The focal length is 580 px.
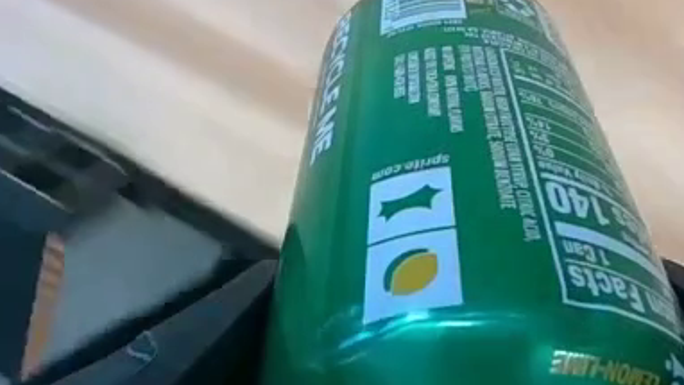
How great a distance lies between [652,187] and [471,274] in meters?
0.214

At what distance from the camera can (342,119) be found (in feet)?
0.305

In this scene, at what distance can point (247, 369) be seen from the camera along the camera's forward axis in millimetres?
85

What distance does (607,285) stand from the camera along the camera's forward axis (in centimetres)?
6.2

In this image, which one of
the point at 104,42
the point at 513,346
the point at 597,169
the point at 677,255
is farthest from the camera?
the point at 104,42

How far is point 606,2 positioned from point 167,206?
0.248 meters

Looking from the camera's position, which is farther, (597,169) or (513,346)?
(597,169)

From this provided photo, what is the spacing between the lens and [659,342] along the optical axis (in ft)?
0.199

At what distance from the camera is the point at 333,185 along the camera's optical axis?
0.270 ft

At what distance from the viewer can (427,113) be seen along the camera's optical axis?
0.082 meters

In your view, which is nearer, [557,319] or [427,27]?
[557,319]

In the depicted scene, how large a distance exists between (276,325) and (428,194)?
0.029 meters

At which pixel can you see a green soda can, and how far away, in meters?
[466, 231], 0.065 meters

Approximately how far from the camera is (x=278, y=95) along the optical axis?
0.284 metres

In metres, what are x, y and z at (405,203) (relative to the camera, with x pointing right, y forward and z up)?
(0.008, 0.071, -0.001)

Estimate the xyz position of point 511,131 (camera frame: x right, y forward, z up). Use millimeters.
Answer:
(23, 78, 8)

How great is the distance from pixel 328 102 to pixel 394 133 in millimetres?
24

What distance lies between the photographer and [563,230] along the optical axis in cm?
6.6
